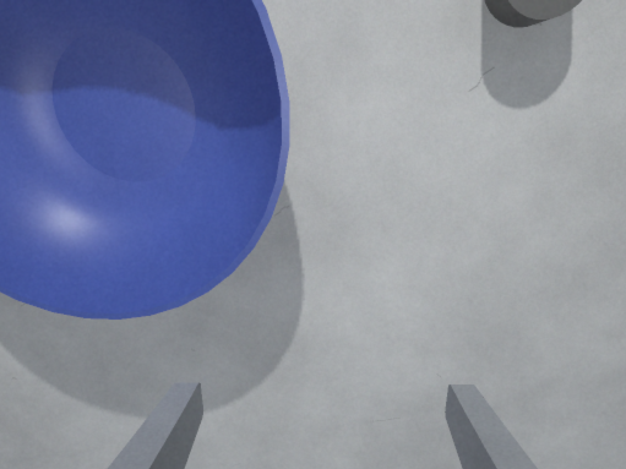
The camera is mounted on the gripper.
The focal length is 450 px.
> Gripper needs to face the bowl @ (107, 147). What's the shift across and up/down (centimeters)? Answer in JSON. Use signs: + is right and down.
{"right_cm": -10.7, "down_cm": -6.2}
> Which way is pixel (25, 151) from the fingertips, left or right, and how far (centimeters)? Answer in JSON. Positive means right.
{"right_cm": -14.4}
> Is pixel (622, 446) positioned less than 40 cm from the arm's fingertips? Answer in JSON.
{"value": true}
